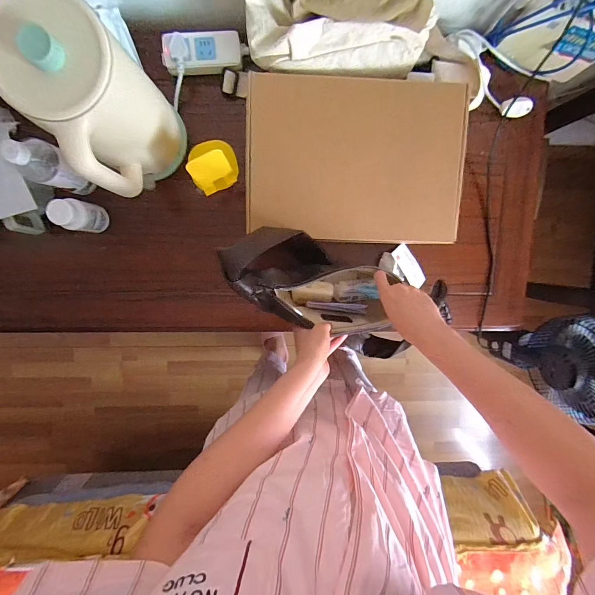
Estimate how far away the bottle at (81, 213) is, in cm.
54.0
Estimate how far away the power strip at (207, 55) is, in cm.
53.3
